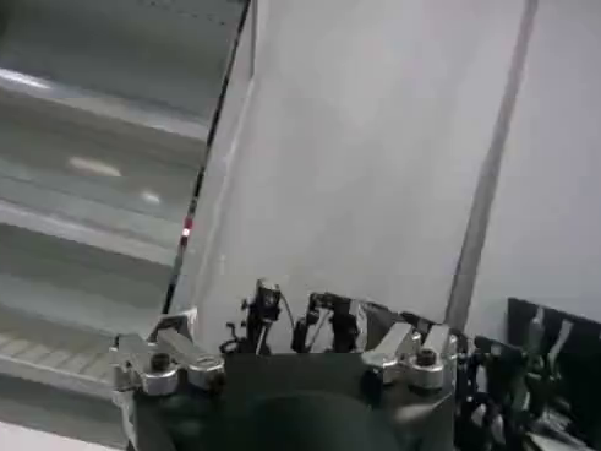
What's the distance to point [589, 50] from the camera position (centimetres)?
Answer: 185.7 cm or so.
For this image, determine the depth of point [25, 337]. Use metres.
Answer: That's 1.112 m.
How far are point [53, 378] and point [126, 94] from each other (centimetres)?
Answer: About 91.2 cm.
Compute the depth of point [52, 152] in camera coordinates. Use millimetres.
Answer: 1284 mm or so.
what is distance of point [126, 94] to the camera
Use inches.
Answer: About 52.2 in from the camera.
